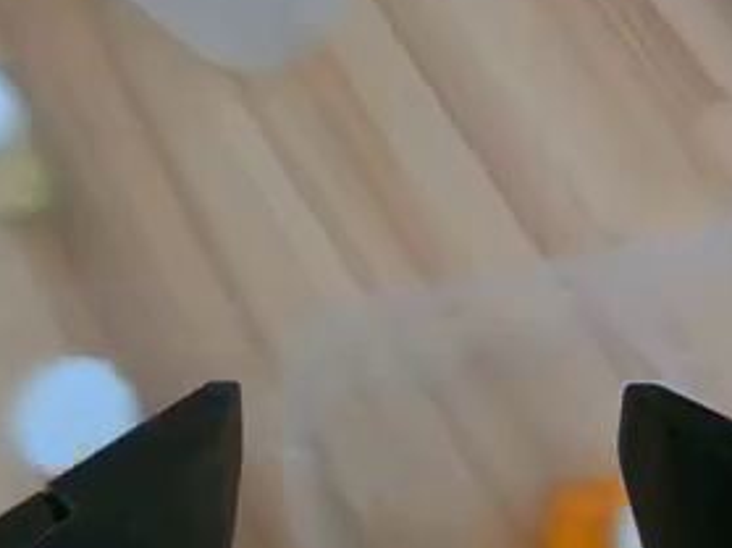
depth at the spot at x=659, y=98 - 297mm
the spot at x=463, y=444 distance from viewpoint - 257mm
measured depth of the spot at x=329, y=247 - 269mm
